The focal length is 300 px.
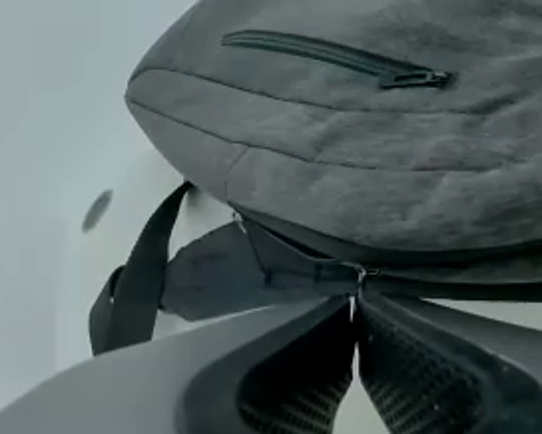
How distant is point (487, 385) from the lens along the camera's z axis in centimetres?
4.8

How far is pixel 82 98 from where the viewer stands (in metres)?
0.40

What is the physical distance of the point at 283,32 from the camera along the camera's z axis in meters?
0.17

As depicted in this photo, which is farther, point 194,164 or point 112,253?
point 112,253

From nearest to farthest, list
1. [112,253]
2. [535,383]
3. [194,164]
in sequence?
[535,383], [194,164], [112,253]

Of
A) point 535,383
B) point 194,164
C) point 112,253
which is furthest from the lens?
point 112,253

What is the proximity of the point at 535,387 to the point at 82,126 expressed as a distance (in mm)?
529

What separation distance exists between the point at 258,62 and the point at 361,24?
72mm

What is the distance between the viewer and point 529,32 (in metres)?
0.10

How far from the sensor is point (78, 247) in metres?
0.40

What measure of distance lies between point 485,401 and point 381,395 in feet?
0.19

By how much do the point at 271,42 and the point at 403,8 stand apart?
0.288 feet

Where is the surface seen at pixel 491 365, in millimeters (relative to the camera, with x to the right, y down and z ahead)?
(44, 34, 52)

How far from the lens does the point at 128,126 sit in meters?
0.45

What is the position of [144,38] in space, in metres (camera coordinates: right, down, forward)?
(-0.198, -0.247, 0.394)

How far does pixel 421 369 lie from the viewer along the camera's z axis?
0.07 metres

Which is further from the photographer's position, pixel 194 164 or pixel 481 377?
pixel 194 164

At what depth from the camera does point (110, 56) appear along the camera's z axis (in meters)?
0.39

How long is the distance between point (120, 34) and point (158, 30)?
5.5cm

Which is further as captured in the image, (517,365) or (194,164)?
(194,164)

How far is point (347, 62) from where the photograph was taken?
0.15m

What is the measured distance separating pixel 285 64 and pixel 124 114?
358 mm

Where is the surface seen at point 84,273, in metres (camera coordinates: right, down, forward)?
(-0.221, 0.073, 0.356)
